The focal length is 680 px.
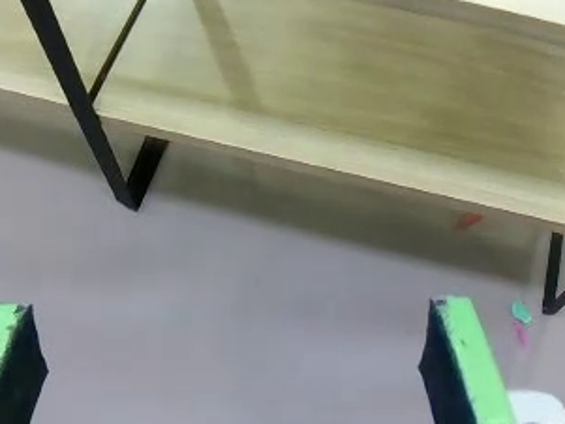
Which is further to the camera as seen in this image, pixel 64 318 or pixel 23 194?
pixel 23 194

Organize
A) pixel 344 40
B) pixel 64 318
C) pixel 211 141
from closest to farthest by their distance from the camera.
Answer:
pixel 211 141 → pixel 344 40 → pixel 64 318

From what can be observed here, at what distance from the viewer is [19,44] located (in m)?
0.519

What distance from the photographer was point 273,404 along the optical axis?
1.813 ft

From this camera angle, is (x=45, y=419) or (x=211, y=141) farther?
(x=45, y=419)

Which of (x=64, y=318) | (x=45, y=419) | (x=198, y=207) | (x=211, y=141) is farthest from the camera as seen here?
(x=198, y=207)

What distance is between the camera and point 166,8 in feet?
1.739

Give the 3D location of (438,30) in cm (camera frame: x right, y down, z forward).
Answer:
(12.5, -14.0, 51.3)

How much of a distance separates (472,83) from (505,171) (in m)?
0.076

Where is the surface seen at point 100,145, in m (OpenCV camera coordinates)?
(-0.144, -0.052, 0.524)

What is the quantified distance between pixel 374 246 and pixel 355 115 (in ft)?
0.545

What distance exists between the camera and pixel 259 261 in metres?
0.606

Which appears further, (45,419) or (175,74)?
(45,419)

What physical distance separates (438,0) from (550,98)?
0.226 metres

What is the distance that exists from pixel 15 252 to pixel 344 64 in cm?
35.4

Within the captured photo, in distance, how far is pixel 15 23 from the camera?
0.529 meters

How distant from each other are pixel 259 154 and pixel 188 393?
0.220 metres

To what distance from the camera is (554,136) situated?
1.541 feet

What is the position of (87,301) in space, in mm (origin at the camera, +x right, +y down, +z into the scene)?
(-174, 83, 592)

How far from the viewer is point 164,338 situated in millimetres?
577

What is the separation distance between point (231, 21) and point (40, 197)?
0.876 feet

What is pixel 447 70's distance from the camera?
0.495 metres

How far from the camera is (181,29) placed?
52.0 cm
